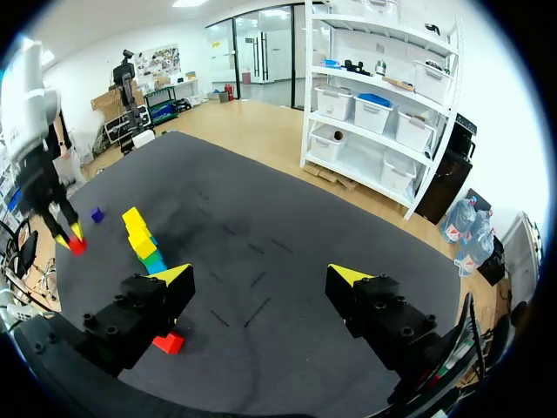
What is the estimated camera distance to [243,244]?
0.323 metres

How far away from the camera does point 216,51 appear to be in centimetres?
299.4

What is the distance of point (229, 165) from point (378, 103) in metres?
1.154

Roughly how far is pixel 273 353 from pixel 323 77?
214.8 cm

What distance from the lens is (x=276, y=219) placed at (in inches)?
14.24

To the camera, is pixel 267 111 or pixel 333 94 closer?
pixel 333 94

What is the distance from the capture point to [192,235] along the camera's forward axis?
0.336m

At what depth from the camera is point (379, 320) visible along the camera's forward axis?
0.048 meters

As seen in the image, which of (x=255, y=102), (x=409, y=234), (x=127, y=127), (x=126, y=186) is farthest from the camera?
(x=255, y=102)

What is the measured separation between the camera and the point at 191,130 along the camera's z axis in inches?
101.17

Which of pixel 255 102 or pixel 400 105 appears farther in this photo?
pixel 255 102

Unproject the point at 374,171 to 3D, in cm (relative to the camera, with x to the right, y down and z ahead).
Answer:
(93.2, -27.2, 139.2)

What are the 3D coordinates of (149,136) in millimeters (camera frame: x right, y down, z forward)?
(-1629, -926, 2044)

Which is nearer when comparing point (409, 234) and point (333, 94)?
point (409, 234)

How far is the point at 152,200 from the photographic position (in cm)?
40.9

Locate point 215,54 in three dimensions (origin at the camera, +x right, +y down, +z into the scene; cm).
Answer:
(-117.7, -338.0, 304.1)

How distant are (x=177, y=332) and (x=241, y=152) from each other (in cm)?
194.4

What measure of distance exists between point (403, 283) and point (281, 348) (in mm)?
238

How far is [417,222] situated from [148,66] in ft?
15.458

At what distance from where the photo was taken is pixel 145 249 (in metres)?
0.224

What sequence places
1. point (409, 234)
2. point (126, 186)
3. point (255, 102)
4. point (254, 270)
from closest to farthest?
1. point (254, 270)
2. point (409, 234)
3. point (126, 186)
4. point (255, 102)

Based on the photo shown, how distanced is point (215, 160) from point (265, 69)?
351.9cm

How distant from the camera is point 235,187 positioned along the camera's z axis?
1.430 ft
